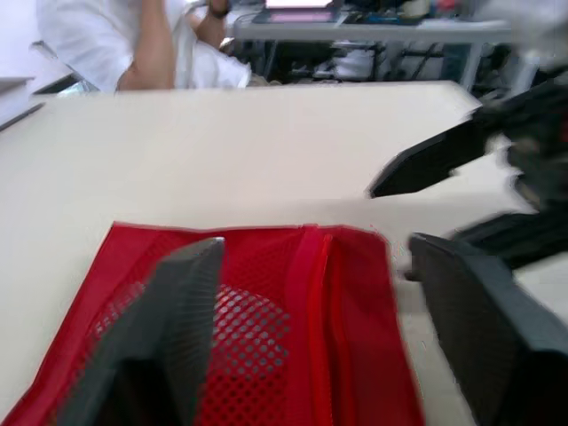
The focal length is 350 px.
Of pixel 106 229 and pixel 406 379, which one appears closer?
pixel 406 379

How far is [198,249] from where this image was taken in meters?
0.091

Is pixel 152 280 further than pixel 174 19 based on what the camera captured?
No

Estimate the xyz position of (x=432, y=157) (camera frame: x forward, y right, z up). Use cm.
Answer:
(19.6, 8.2, 3.3)

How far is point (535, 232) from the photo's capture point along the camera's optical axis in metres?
0.133

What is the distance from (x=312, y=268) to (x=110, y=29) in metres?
0.833

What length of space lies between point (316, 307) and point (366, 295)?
0.034 m

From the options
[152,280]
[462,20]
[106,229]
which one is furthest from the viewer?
[462,20]

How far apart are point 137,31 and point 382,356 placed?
0.888 meters

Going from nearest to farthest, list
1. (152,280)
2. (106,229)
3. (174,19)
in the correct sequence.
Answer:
1. (152,280)
2. (106,229)
3. (174,19)

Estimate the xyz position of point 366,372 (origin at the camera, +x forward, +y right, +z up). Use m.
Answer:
(0.153, 0.035, -0.069)

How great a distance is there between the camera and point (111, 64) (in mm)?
746

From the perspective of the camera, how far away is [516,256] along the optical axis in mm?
133

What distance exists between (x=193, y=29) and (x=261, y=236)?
2.996 ft

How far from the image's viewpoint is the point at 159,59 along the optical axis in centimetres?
75.4

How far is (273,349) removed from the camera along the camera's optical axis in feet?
0.502

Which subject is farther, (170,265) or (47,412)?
(47,412)

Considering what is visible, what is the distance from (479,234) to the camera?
143 mm

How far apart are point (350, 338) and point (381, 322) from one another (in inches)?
0.79

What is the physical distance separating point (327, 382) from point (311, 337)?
0.019m

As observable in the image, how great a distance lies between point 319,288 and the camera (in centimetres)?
16.9

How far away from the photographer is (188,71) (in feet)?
2.843

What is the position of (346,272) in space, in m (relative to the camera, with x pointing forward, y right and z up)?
(0.188, 0.032, -0.031)
